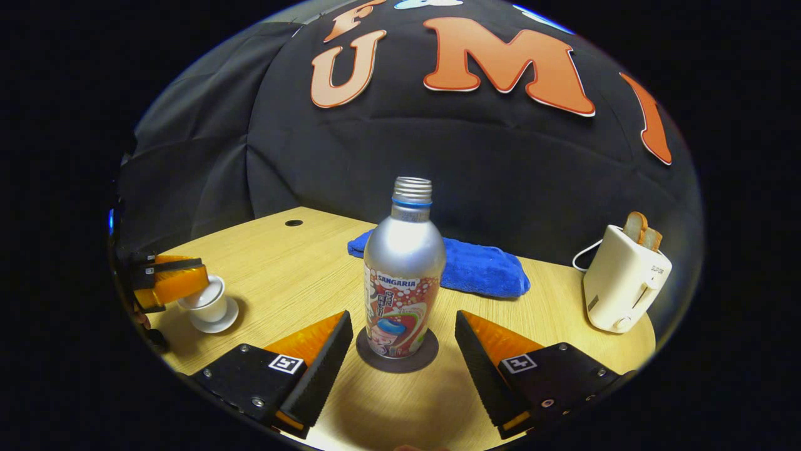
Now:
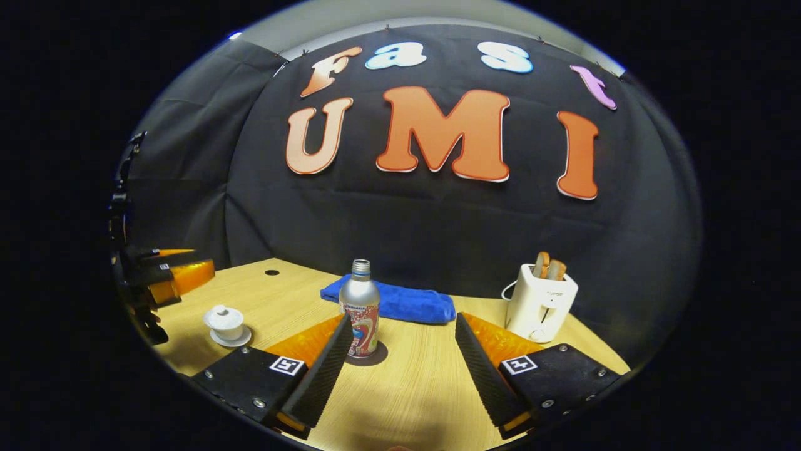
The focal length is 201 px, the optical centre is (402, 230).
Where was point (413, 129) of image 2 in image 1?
[468, 50]
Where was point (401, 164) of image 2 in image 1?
[458, 82]
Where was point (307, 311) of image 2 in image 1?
[325, 274]
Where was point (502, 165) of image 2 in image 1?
[585, 99]
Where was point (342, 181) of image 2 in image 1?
[379, 107]
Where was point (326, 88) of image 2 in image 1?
[352, 29]
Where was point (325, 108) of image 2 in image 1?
[353, 43]
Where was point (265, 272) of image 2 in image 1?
[286, 222]
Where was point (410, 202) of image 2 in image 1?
[474, 127]
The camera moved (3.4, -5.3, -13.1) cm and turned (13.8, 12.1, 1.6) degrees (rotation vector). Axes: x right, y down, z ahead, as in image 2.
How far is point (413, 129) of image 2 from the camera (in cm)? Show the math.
In image 1: (468, 50)
Lens distortion: too large to triangulate
Depth ≈ 46.8 cm
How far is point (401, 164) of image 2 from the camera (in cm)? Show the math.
In image 1: (458, 82)
Lens distortion: too large to triangulate
Depth ≈ 48.7 cm
